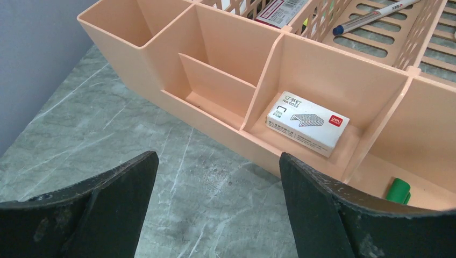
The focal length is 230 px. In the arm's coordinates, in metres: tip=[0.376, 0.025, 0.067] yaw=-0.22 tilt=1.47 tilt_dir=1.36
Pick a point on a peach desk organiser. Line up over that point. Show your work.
Peach desk organiser: pixel (226, 134)
Going straight down, the gripper lands at: (227, 188)
Offset right in the image ≈ 0.001 m
Offset up in the image ≈ 0.036 m
Image right, in the arm's axes = (cos(yaw), sin(yaw)) = (cos(-0.22), sin(-0.22)) = (0.976, -0.218)
Image up, in the arm's axes = (-sin(yaw), cos(yaw)) = (0.218, 0.976)
Move = offset right × image right + offset up × image up = 0.001 × (0.976, -0.218) + 0.036 × (0.218, 0.976) = (0.009, 0.035) m
Target = tip + move = (0.376, 0.025) + (0.009, 0.035) = (0.385, 0.060) m
Distance to move = √(0.009² + 0.035²) = 0.036 m
Lined up to begin with (within 0.02 m)? 0.036 ≥ 0.02, so no
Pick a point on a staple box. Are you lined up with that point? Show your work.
Staple box: pixel (307, 122)
Going straight down, the gripper lands at: (227, 188)
Offset right in the image ≈ 0.065 m
Offset up in the image ≈ 0.034 m
Image right, in the arm's axes = (cos(yaw), sin(yaw)) = (cos(-0.22), sin(-0.22)) = (0.976, -0.218)
Image up, in the arm's axes = (-sin(yaw), cos(yaw)) = (0.218, 0.976)
Move = offset right × image right + offset up × image up = 0.065 × (0.976, -0.218) + 0.034 × (0.218, 0.976) = (0.071, 0.019) m
Target = tip + move = (0.376, 0.025) + (0.071, 0.019) = (0.447, 0.044) m
Distance to move = √(0.071² + 0.019²) = 0.073 m
Lined up (within 0.02 m)? 0.073 ≥ 0.02, so no
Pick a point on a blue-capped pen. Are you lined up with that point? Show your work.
Blue-capped pen: pixel (371, 17)
Going straight down, the gripper lands at: (227, 188)
Offset right in the image ≈ 0.169 m
Offset up in the image ≈ 0.193 m
Image right, in the arm's axes = (cos(yaw), sin(yaw)) = (cos(-0.22), sin(-0.22)) = (0.976, -0.218)
Image up, in the arm's axes = (-sin(yaw), cos(yaw)) = (0.218, 0.976)
Move = offset right × image right + offset up × image up = 0.169 × (0.976, -0.218) + 0.193 × (0.218, 0.976) = (0.207, 0.152) m
Target = tip + move = (0.376, 0.025) + (0.207, 0.152) = (0.583, 0.177) m
Distance to move = √(0.207² + 0.152²) = 0.257 m
Lined up (within 0.02 m)? 0.257 ≥ 0.02, so no
